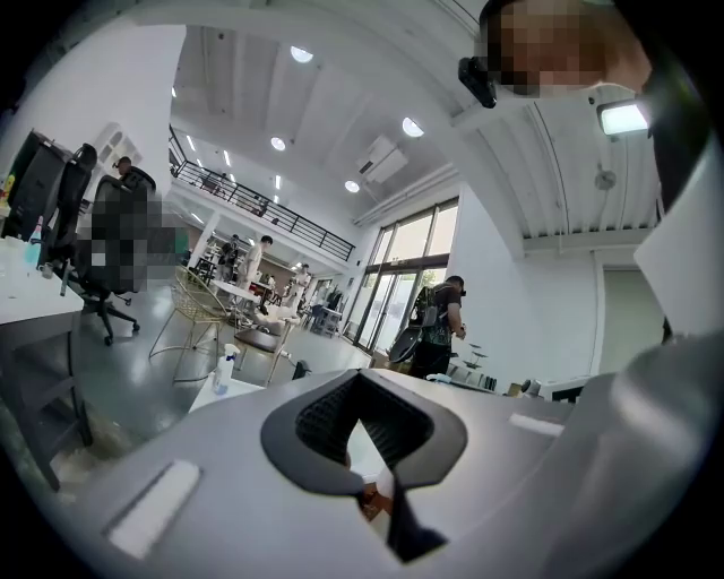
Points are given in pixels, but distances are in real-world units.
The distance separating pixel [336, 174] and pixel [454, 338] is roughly 6.22 m.
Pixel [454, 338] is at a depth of 2.30 m.
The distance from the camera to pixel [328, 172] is 5.56 m.
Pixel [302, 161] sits 5.43 m from the camera.
